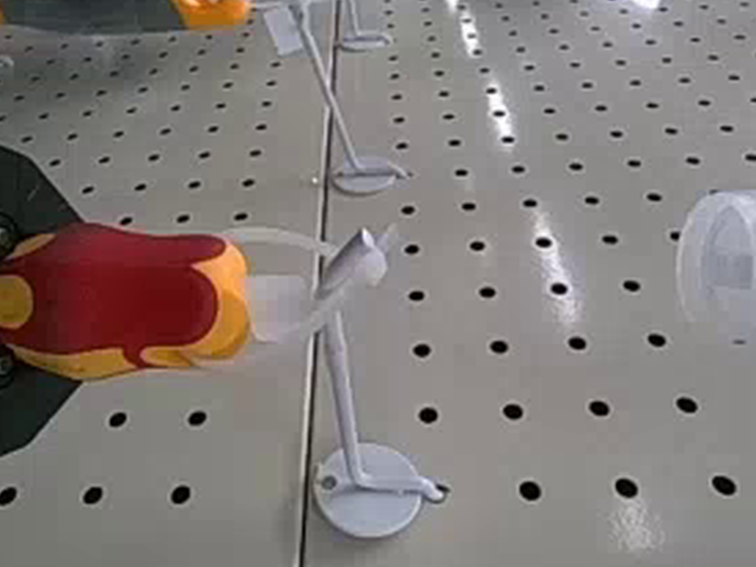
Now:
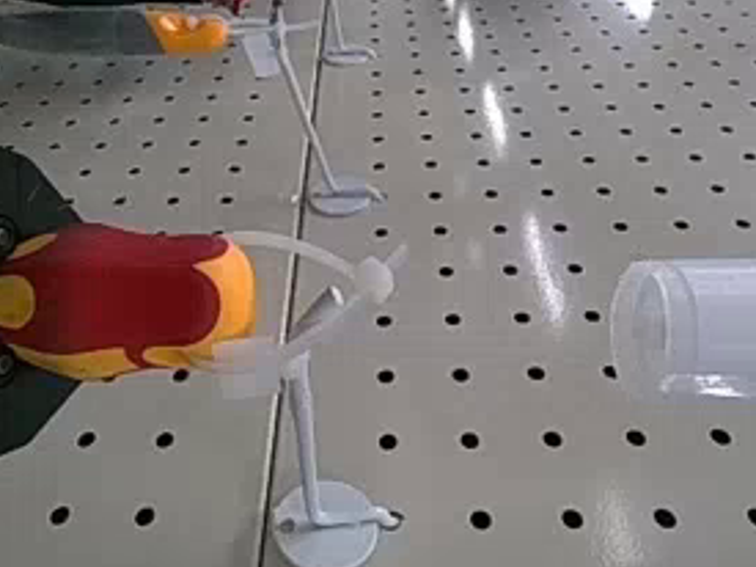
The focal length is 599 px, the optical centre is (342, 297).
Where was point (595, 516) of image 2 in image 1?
[649, 484]
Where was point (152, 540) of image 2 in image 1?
[188, 519]
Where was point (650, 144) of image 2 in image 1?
[678, 117]
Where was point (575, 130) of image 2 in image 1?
[600, 106]
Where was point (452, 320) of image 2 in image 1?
[487, 293]
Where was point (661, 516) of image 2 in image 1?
[719, 483]
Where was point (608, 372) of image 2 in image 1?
[654, 340]
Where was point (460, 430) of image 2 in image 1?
[503, 402]
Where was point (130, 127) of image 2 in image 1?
[147, 116]
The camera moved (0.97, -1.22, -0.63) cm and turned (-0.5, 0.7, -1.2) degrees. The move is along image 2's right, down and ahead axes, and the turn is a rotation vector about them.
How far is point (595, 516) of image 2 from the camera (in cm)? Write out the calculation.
Same point in image 1: (649, 484)
Lens distortion: small
Without the rotation = (649, 484) rotated by (0.5, -0.7, 1.2) degrees = (635, 483)
Shift in x = 635 - 595 = 40 px
Pixels from centre = 635 - 342 = 293 px
Depth = (focal length * move right - pixels from centre * move ahead) / shift = (599 * 0.97 - 293 * (-0.63)) / 40 = (581.03 - (-184.59)) / 40 = 765.62 / 40 = 19.1 cm
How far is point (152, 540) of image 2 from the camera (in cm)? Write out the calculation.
Same point in image 1: (188, 519)
Lens distortion: small
Without the rotation = (188, 519) rotated by (0.5, -0.7, 1.2) degrees = (176, 510)
Shift in y = 510 - 540 = -30 px
Pixels from centre = 510 - 297 = 213 px
Depth = (focal length * move down - pixels from centre * move ahead) / shift = (599 * (-1.22) - 213 * (-0.63)) / (-30) = (-730.78 - (-134.19)) / (-30) = -596.59 / (-30) = 19.9 cm
